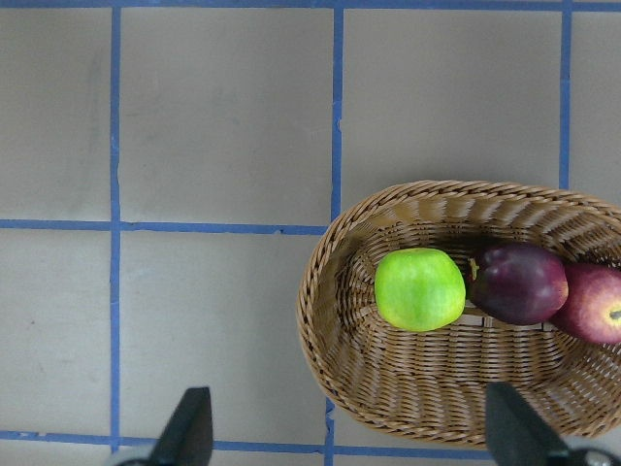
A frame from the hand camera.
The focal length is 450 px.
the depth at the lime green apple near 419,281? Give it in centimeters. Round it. 39 centimeters.
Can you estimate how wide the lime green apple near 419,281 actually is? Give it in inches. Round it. 3 inches.
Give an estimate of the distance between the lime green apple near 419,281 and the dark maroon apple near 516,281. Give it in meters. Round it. 0.09 meters.
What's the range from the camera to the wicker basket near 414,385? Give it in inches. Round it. 18 inches.
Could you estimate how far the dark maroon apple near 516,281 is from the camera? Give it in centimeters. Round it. 39 centimeters.
